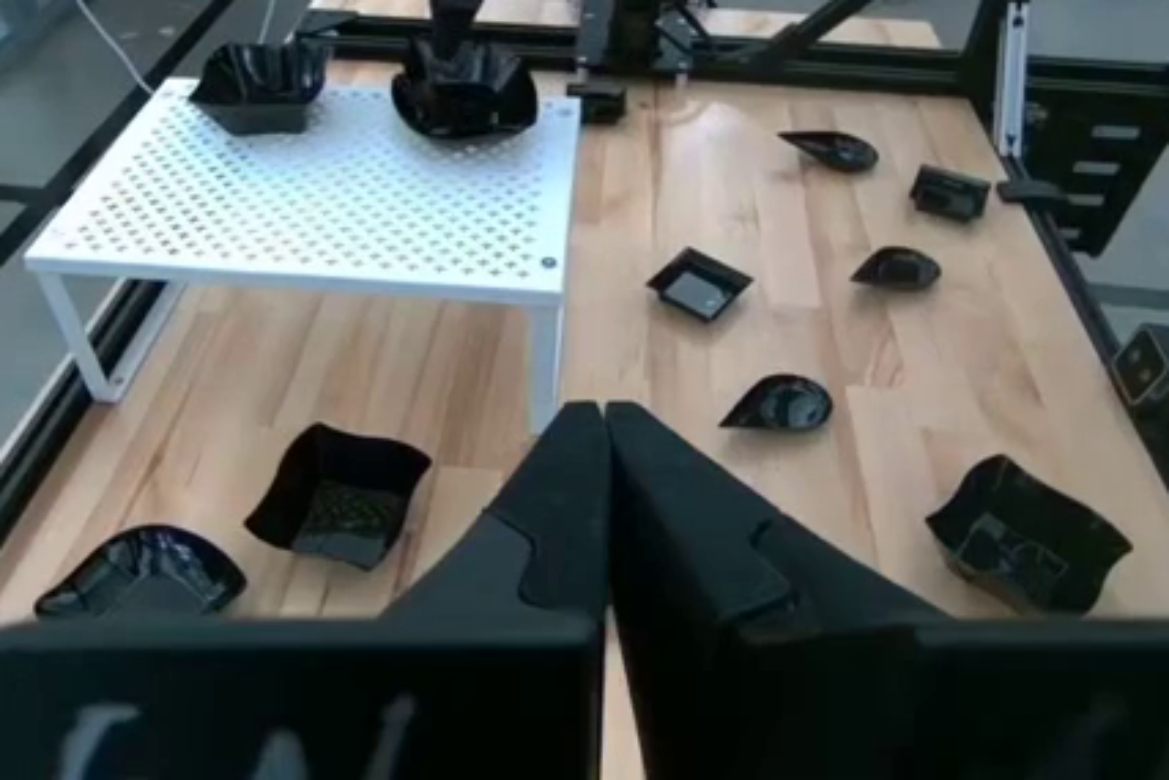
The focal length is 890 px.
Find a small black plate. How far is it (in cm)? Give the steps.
Pixel: (699, 286)
Opposite edges: (665, 268), (728, 300)
Size in pixels = sqrt((728 - 665)^2 + (300 - 268)^2) = 71 px
Physical size: about 5.6 cm
Distance from the camera = focal length * physical size / size in pixels = 890 * 5.6 / 71 = 70.2 cm
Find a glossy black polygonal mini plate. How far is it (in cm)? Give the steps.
Pixel: (335, 504)
Opposite edges: (280, 469), (403, 522)
Size in pixels = sqrt((403 - 280)^2 + (522 - 469)^2) = 134 px
Physical size: about 8.1 cm
Distance from the camera = focal length * physical size / size in pixels = 890 * 8.1 / 134 = 53.8 cm
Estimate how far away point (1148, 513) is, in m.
0.56
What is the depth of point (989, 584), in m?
0.50
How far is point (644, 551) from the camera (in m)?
0.08
